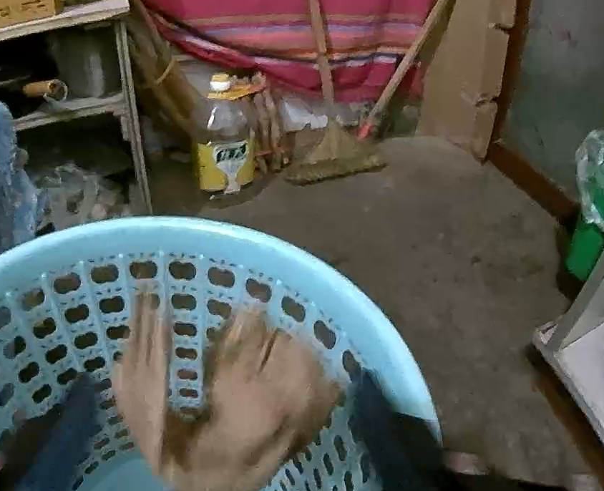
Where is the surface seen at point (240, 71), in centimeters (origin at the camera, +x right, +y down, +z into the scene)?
(-16.7, -51.1, 121.3)

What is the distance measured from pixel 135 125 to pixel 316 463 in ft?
2.404

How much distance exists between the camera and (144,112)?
1.066 metres

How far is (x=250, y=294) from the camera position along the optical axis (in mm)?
249

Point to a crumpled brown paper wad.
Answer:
[221, 419]

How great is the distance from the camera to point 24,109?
0.710 m

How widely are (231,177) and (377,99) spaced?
0.638 m

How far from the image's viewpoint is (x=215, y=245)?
0.241 m

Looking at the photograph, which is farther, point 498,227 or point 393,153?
point 393,153

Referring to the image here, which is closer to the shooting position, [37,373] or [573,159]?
[37,373]

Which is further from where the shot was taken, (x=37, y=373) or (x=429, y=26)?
(x=429, y=26)

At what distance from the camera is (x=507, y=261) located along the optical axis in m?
1.084

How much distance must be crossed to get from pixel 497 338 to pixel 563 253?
47.1cm

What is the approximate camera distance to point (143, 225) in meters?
0.234

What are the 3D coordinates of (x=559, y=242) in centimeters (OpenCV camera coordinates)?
(79.1, -1.3, 117.6)

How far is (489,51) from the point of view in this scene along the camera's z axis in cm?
132.0

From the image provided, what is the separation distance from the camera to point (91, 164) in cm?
99.0

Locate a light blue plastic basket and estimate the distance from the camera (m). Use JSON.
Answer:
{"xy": [142, 247], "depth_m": 0.239}

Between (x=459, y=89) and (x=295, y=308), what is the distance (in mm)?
1474
